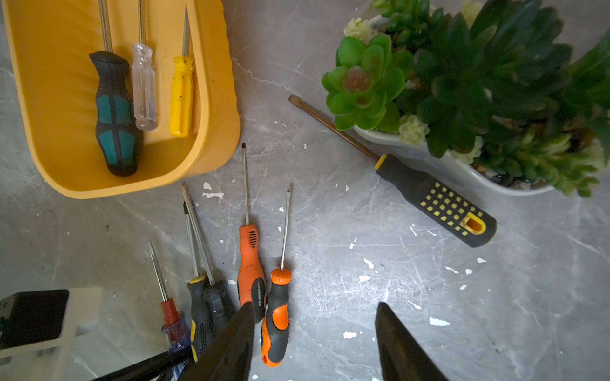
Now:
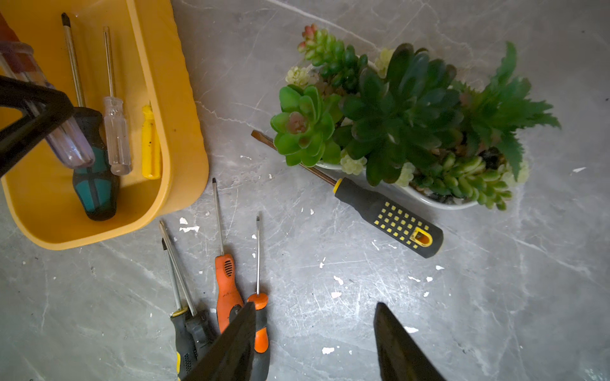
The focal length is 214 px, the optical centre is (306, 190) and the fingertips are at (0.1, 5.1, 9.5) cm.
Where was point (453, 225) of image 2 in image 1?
[502, 216]
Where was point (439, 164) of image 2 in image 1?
[518, 139]
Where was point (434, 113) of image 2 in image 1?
[535, 72]
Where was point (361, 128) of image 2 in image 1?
[440, 85]
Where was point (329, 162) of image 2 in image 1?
[384, 129]
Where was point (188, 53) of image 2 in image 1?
[227, 3]
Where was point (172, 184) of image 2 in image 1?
[208, 139]
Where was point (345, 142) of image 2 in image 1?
[410, 106]
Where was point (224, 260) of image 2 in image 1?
[248, 230]
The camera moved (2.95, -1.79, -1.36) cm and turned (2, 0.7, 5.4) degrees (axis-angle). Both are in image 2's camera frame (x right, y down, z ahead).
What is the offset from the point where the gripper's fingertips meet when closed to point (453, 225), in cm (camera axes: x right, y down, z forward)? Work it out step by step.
Match in image 1: (502, 216)
Lens distortion: small
With the camera's turn undone = (502, 216) rotated by (-2, -0.7, -5.4) degrees = (500, 205)
Disparity in x = 500 - 453 = 47 px
Pixels from centre = 500 - 306 = 194 px
Depth = (focal length × move right - pixels from centre × move ahead) / disparity = (214 × 2.95 - 194 × (-1.36)) / 47 = (631.3 - (-263.84)) / 47 = 895.14 / 47 = 19.0 cm
Right of the camera ≈ 13.0 cm
Down from the camera ≈ 2.9 cm
From the fingertips = (right, down, depth) - fingertips = (13.0, 2.9, 19.0) - (0.1, 5.1, 9.5) = (12.9, -2.2, 9.5) cm
Between the fingers? no
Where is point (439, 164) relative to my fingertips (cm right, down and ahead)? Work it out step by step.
Match in image 1: (518, 139)
Lens distortion: small
With the camera's turn undone = (518, 139) rotated by (-2, -0.7, -5.4) degrees = (506, 128)
Disparity in x = 506 - 439 = 67 px
Pixels from centre = 506 - 306 = 200 px
Depth = (focal length × move right - pixels from centre × move ahead) / disparity = (214 × 2.95 - 200 × (-1.36)) / 67 = (631.3 - (-272)) / 67 = 903.3 / 67 = 13.5 cm
Right of the camera = (x - centre x) × depth / focal length = (439 - 306) × 13.5 / 214 = 8.4 cm
Down from the camera = (y - centre y) × depth / focal length = (164 - 190) × 13.5 / 214 = -1.6 cm
From the fingertips = (right, down, depth) - fingertips = (8.4, -1.6, 13.5) - (0.1, 5.1, 9.5) = (8.3, -6.7, 4.0) cm
Between the fingers? no
